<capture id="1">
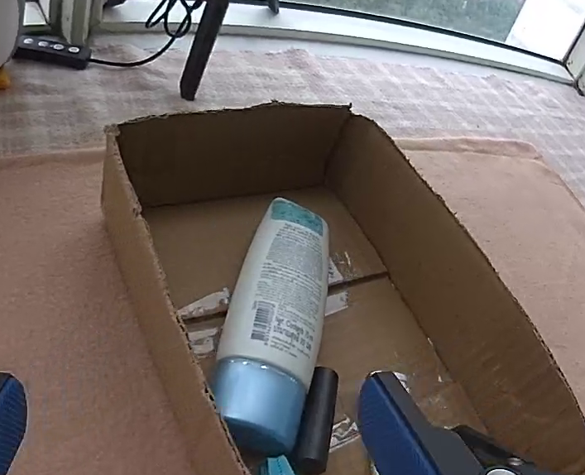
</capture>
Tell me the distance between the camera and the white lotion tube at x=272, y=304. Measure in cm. Around 23.0 centimeters.
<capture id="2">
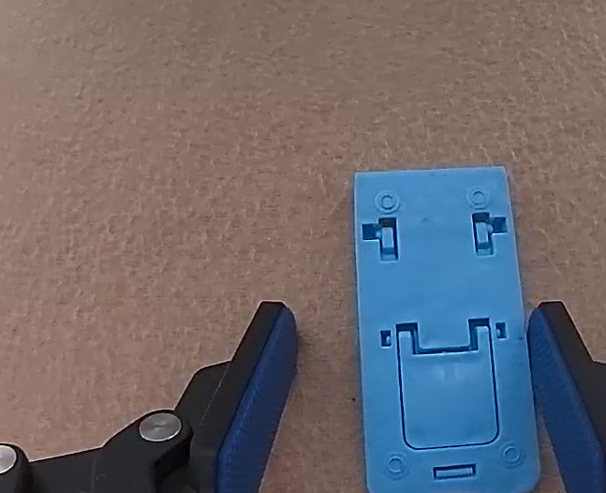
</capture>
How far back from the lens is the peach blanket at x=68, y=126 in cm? Around 15.9 centimeters.
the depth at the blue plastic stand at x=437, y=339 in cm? About 11.7 centimeters.
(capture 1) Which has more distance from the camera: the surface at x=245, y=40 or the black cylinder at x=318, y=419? the surface at x=245, y=40
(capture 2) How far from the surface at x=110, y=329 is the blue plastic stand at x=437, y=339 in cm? About 7.7 centimeters apart.
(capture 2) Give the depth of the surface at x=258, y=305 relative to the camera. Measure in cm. 12.3 centimeters from the camera.
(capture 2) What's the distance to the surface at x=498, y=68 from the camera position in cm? Close to 14.5 centimeters.
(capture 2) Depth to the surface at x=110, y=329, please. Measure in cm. The depth is 13.4 centimeters.
